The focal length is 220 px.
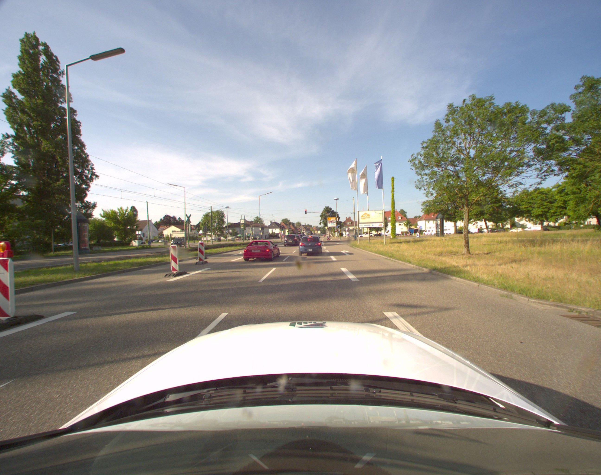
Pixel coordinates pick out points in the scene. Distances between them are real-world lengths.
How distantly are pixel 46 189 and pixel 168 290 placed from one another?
3974 centimetres

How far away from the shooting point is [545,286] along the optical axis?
585 centimetres

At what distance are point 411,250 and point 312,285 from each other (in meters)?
15.9

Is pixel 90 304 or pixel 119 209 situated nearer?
pixel 90 304

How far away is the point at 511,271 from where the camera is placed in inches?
326

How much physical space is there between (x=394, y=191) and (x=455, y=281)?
38.2 meters

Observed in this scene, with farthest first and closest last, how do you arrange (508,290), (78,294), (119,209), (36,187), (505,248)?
(119,209) > (36,187) > (505,248) > (78,294) > (508,290)

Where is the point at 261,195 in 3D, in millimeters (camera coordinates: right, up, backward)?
(-7581, 6902, -39113)

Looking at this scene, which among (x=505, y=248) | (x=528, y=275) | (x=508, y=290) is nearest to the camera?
(x=508, y=290)

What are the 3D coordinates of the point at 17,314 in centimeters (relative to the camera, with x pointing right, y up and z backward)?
(-515, -138, -403)

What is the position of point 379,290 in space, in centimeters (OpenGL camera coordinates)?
(204, -144, -608)

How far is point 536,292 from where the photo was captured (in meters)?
5.13

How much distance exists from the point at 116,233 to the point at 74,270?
64533mm

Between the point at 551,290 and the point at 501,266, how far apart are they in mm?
4773

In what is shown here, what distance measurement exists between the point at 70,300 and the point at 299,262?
887 cm

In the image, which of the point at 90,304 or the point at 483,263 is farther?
the point at 483,263

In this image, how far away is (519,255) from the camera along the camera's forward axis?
479 inches

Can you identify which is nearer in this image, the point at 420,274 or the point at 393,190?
the point at 420,274

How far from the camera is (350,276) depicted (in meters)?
8.13

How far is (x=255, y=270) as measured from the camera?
9845mm

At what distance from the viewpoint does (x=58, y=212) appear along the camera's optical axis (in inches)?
1237

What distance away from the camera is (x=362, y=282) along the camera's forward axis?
7.11 m

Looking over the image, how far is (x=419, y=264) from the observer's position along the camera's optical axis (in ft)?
34.1
